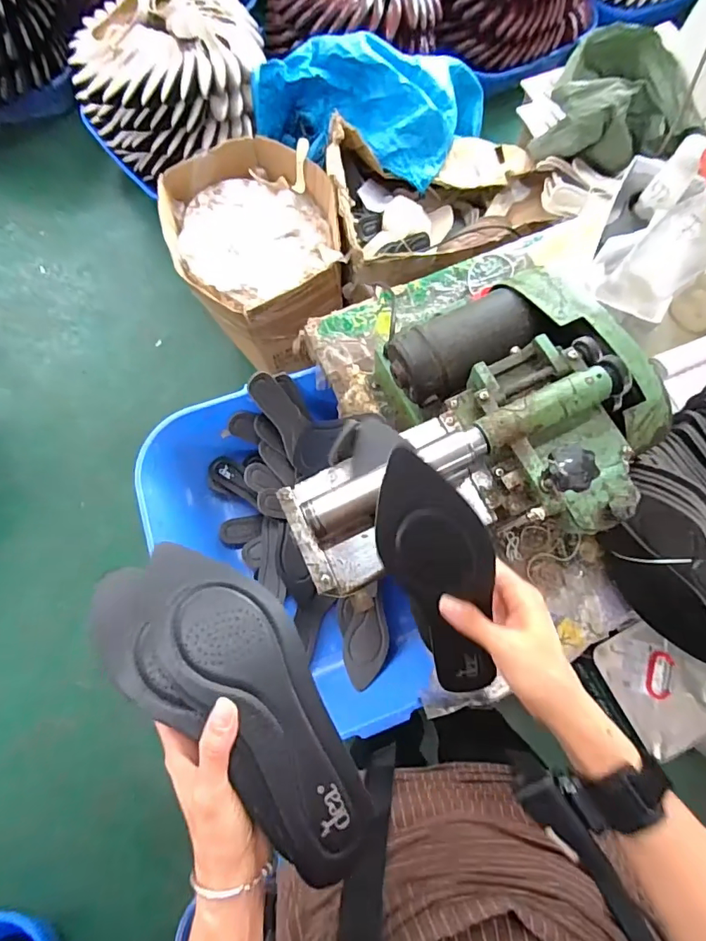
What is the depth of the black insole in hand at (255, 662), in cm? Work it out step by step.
Endpoints: (101, 579), (359, 846)
True span: about 24.6 cm
Apparent span = sqrt((359 - 101)^2 + (846 - 579)^2) = 371 px
Focal length: about 470 px
Depth = focal length * true span / apparent span = 470 * 24.6 / 371 = 31.2 cm
